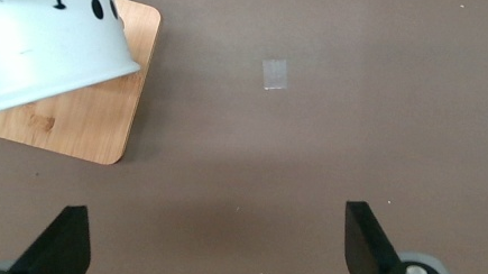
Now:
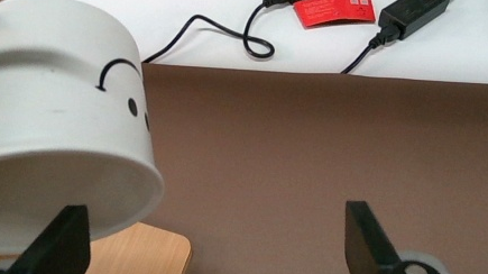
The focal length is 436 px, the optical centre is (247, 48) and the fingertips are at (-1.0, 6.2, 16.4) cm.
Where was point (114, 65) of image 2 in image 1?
out of view
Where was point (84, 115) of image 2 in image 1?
[53, 47]
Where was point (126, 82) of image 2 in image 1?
out of view
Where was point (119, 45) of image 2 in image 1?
out of view
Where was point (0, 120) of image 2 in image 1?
out of view
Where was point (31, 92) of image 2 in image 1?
out of view
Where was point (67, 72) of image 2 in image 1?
out of view
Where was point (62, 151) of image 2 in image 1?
[44, 97]
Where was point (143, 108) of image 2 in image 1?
out of view
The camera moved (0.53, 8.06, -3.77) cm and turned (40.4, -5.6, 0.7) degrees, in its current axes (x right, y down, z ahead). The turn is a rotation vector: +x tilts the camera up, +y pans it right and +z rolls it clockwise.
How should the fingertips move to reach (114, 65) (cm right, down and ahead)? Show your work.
In image 1: out of view, so can't triangulate
Estimated depth ≈ 19.4 cm
Right of the camera = (x − centre x) × depth ÷ focal length = (114 − 247) × 19.4 ÷ 436 = -5.9 cm
Down from the camera = (y − centre y) × depth ÷ focal length = (65 − 48) × 19.4 ÷ 436 = 0.8 cm
From the fingertips = (right, down, depth) − fingertips = (-5.9, 0.8, 19.4) − (-1.0, 6.2, 16.4) = (-4.9, -5.4, 3.0) cm
If I closed now, would that point be between the fingertips? no
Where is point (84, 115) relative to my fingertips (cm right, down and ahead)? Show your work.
In image 1: (53, 47)
Lens distortion: small
Corrected for the turn = (53, 47) rotated by (-40.4, 5.6, -0.7) degrees = (56, 412)
Parallax in y = 412 − 115 = 297 px
Pixels from centre = 412 − 48 = 364 px
Depth = (focal length × move down − pixels from centre × move ahead) ÷ parallax = (436 × 8.06 − 364 × (-3.77)) ÷ 297 = (3514.16 − (-1372.28)) ÷ 297 = 4886.44 ÷ 297 = 16.5 cm
Right of the camera = (x − centre x) × depth ÷ focal length = (84 − 247) × 16.5 ÷ 436 = -6.2 cm
Down from the camera = (y − centre y) × depth ÷ focal length = (115 − 48) × 16.5 ÷ 436 = 2.5 cm
From the fingertips = (right, down, depth) − fingertips = (-6.2, 2.5, 16.5) − (-1.0, 6.2, 16.4) = (-5.2, -3.7, 0.1) cm
If I closed now, would that point be between the fingertips? no
